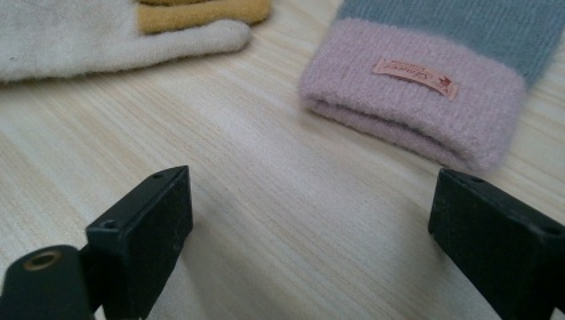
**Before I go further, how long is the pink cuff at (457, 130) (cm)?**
7.9 cm

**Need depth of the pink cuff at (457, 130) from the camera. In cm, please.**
9.9 cm

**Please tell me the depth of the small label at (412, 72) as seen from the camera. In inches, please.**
4.4 in

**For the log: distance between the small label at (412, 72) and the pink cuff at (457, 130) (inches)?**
1.1 in

